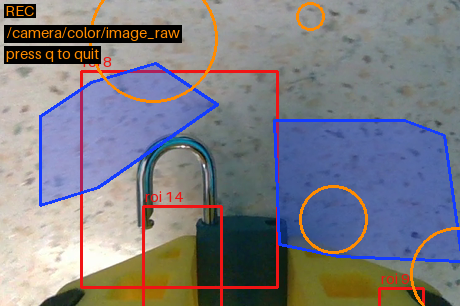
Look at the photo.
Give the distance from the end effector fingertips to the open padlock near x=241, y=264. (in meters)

Estimated at 0.011 m.

